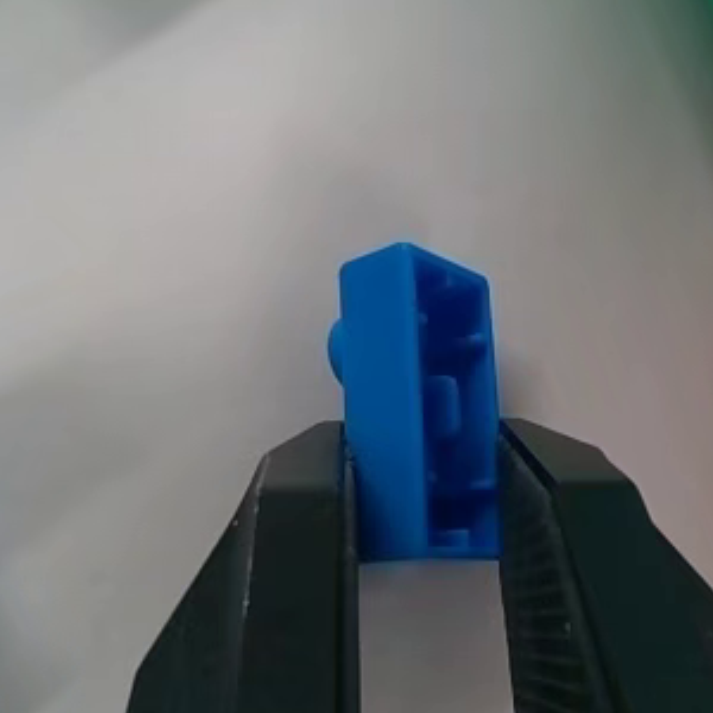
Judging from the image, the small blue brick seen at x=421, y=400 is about 3 cm long.
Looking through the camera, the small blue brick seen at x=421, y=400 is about 10 cm away.
